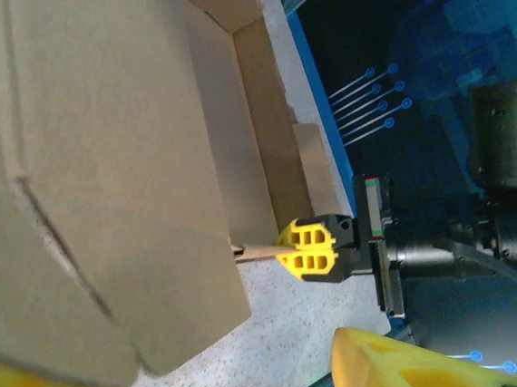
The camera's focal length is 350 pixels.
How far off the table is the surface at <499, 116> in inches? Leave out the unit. 10.4
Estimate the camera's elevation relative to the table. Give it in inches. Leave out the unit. 10.9
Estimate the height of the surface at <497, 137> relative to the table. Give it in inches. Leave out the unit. 10.3
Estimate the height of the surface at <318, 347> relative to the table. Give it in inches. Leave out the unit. 0.0
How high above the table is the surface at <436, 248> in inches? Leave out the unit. 8.2
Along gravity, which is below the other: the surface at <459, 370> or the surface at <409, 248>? surface at <409, 248>
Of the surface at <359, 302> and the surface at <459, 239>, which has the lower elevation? surface at <359, 302>
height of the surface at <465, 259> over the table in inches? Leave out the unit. 8.7
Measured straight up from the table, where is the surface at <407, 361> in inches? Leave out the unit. 9.7
